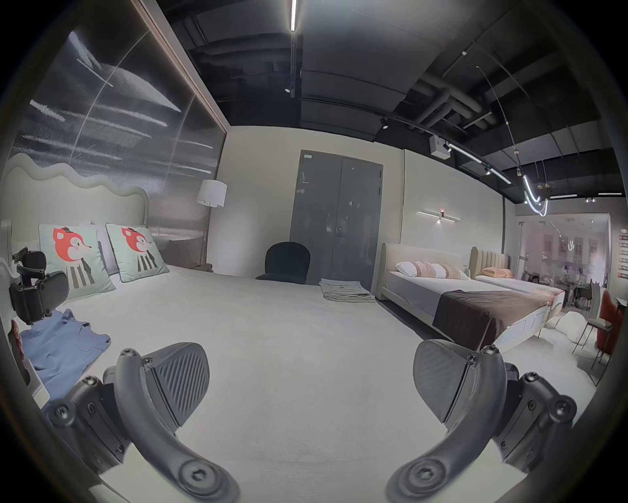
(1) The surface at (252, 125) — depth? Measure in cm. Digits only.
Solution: 263.6
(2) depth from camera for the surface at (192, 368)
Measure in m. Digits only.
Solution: 0.118
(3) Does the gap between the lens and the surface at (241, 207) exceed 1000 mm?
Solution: Yes
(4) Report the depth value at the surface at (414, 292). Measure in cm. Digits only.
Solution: 194.8
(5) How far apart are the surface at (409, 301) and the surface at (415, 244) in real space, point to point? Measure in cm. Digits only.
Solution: 139.9
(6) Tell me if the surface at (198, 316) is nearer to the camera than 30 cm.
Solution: No
